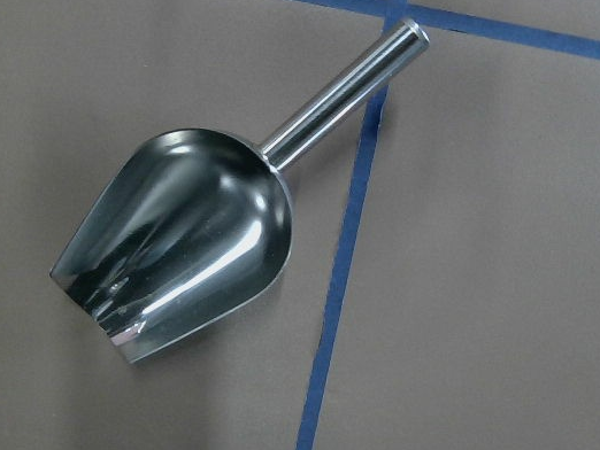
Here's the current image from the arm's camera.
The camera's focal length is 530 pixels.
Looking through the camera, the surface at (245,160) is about 263 millimetres away.
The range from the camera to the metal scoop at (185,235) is 280 millimetres.
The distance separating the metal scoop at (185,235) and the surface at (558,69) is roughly 226 millimetres.
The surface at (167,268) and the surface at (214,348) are 63 millimetres apart.
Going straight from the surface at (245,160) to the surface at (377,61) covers 79 millimetres.
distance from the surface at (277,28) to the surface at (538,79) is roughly 149 millimetres
